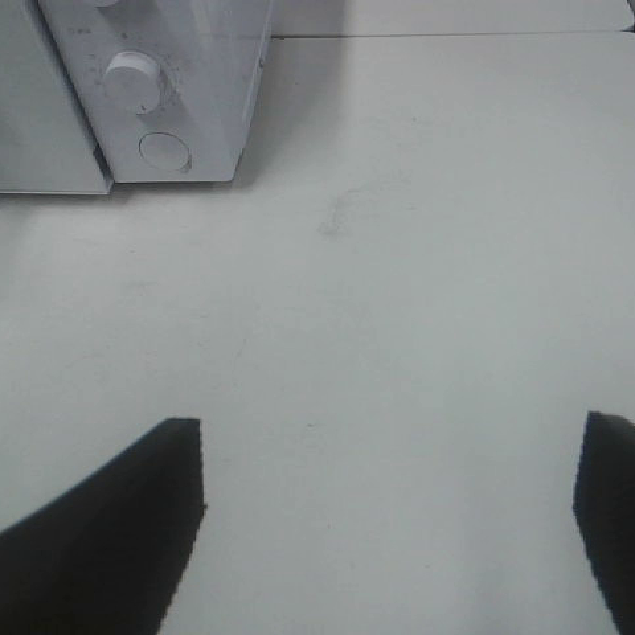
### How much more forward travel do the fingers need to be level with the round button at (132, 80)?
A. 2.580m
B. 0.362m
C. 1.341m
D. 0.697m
B

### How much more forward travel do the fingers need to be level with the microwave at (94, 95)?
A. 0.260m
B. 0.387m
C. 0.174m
B

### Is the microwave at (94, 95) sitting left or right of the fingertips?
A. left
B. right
A

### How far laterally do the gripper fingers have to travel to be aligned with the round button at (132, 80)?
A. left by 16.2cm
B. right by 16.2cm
A

